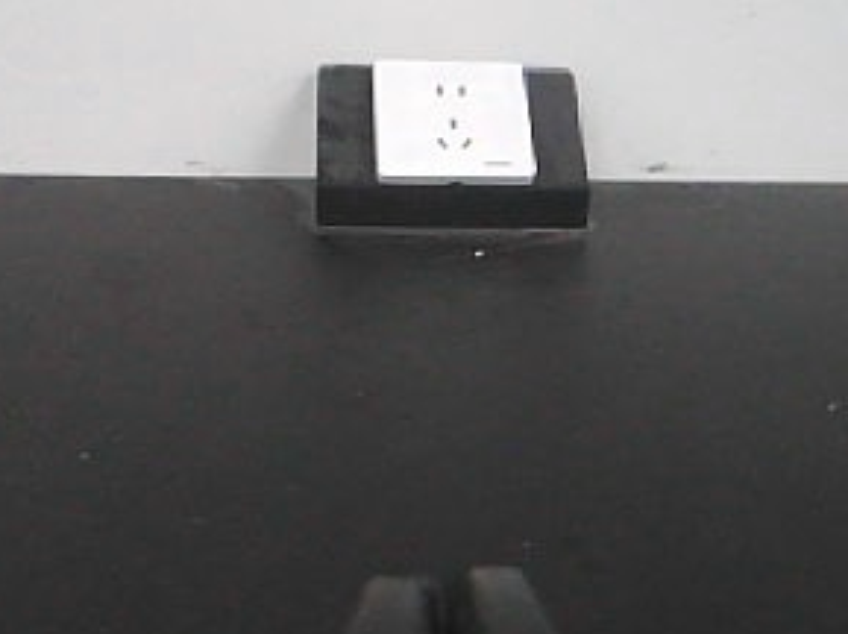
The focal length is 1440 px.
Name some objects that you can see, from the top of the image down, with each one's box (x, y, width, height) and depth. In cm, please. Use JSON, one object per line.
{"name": "white power socket", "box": [373, 62, 164, 123], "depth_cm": 78.4}
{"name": "black box", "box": [314, 65, 276, 164], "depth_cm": 76.1}

